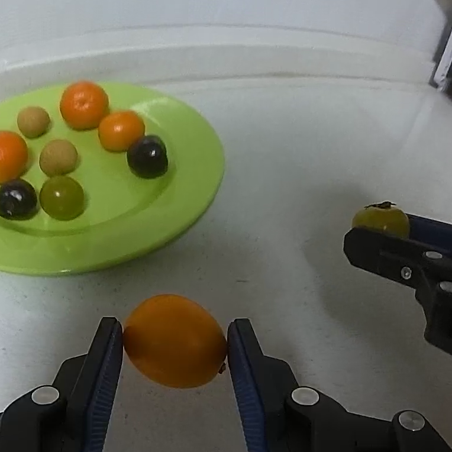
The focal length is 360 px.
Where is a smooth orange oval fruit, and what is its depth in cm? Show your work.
Location: (175, 341)
Edge pixels: (139, 304), (210, 381)
Size in pixels = sqrt((210 - 139)^2 + (381 - 304)^2) = 105 px
True size ≈ 3.6 cm
Distance = focal length * true size / size in pixels = 360 * 3.6 / 105 = 12.3 cm
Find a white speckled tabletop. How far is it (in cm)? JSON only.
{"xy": [297, 166], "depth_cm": 28.9}
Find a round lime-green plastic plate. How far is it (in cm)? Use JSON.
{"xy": [190, 200], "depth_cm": 22.6}
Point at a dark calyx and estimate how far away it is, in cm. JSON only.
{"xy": [381, 206], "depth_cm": 15.8}
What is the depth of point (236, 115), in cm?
33.5
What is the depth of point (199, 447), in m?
0.15
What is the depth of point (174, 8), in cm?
32.6
